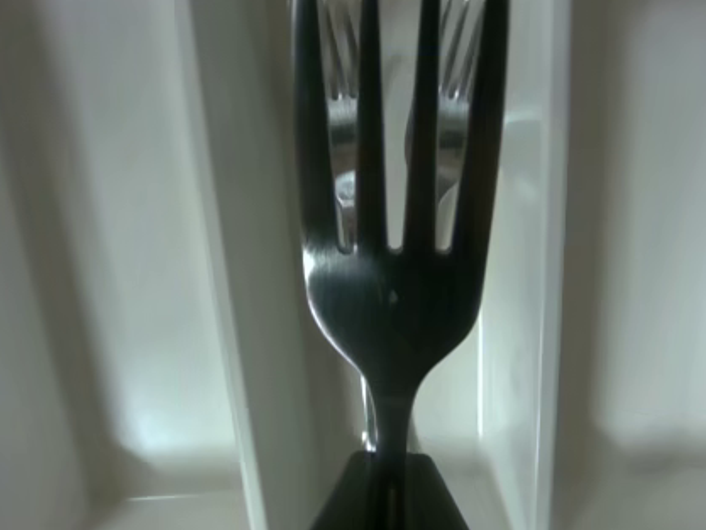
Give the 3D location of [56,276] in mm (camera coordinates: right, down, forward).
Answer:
(-119, 5, 228)

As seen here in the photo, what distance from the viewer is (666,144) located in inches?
7.84

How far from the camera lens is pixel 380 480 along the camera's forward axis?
8.2cm

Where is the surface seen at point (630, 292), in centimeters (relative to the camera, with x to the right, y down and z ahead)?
(11.2, 1.1, 21.5)

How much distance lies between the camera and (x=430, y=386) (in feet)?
0.758

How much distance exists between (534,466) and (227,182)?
0.472 feet

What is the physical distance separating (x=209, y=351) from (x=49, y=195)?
3.38 inches

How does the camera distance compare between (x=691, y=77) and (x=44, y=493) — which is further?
(x=44, y=493)

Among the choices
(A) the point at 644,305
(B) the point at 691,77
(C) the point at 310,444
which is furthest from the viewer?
(C) the point at 310,444

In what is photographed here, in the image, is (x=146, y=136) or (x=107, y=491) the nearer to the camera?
(x=146, y=136)

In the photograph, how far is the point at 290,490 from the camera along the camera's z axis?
219 millimetres

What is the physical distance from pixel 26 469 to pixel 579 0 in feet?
0.899

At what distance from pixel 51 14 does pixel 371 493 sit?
20.5cm

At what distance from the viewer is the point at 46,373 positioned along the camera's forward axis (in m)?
0.235

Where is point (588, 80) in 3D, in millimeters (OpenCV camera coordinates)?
(85, -67, 195)

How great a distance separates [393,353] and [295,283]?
14.0 centimetres

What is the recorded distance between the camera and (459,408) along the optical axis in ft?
0.763

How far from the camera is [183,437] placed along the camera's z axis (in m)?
0.244

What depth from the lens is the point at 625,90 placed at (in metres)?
0.195

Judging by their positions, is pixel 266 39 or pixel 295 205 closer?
pixel 266 39

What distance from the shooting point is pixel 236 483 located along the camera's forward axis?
0.246 meters

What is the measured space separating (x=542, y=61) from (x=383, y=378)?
0.381 ft

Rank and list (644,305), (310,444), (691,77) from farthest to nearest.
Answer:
(310,444) > (644,305) > (691,77)
